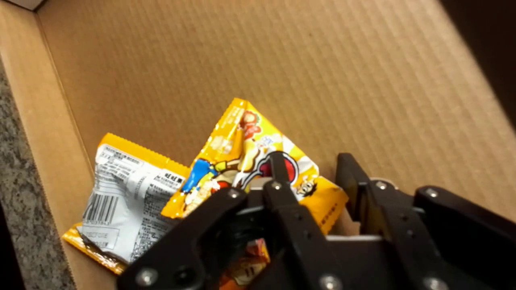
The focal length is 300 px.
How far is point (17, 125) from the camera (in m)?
0.303
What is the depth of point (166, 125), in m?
0.232
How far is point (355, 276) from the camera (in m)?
0.081
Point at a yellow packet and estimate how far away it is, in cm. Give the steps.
Pixel: (140, 177)
Endpoints: (105, 266), (151, 150)
Apparent span = sqrt((151 - 105)^2 + (266 - 150)^2) = 125 px
True span ≈ 9.0 cm
Depth = focal length * true span / apparent span = 300 * 9.0 / 125 = 21.6 cm
